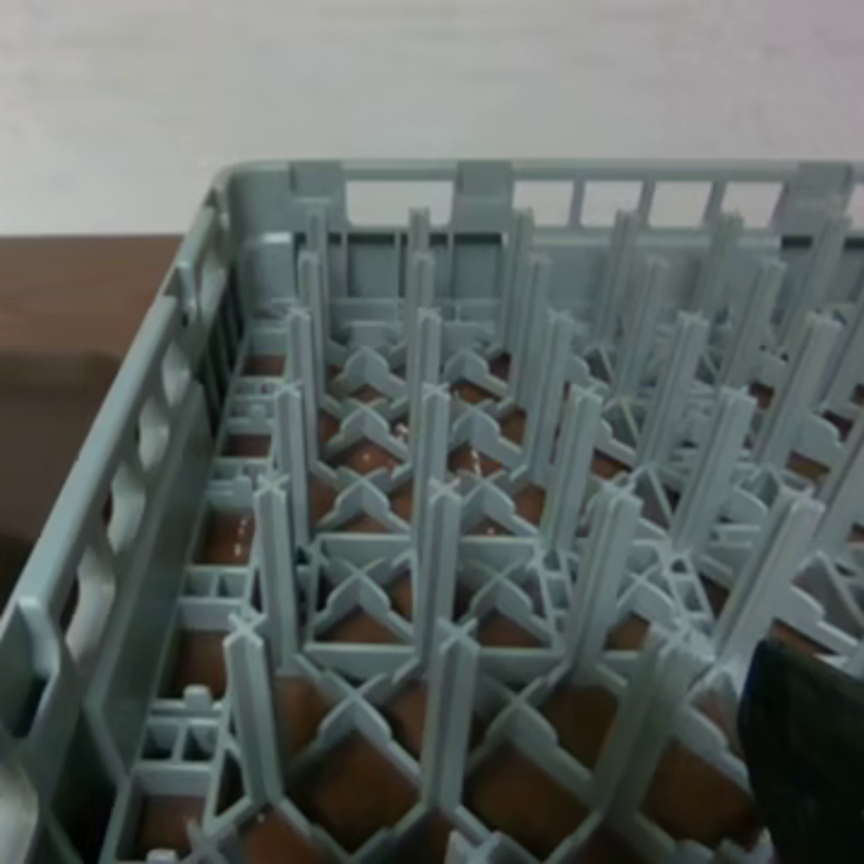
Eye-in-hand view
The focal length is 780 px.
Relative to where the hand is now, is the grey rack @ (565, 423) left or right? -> right
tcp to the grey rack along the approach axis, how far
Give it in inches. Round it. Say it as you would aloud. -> seven inches
